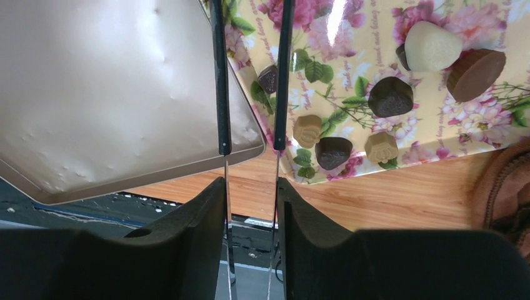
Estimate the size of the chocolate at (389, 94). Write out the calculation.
Physical size ≈ 2.9 cm
Edge pixels: (389, 77), (391, 115)
Size in the image = √((391 - 389)² + (115 - 77)²) = 38 px
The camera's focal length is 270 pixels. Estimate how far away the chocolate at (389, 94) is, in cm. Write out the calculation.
Depth = focal length · physical size / size in the image = 270 · 2.9 / 38 = 20.6 cm
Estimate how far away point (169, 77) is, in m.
0.223
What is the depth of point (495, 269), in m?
0.031
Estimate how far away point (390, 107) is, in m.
0.202
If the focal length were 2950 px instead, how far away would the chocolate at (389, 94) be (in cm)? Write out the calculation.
Depth = focal length · physical size / size in the image = 2950 · 2.9 / 38 = 225.1 cm
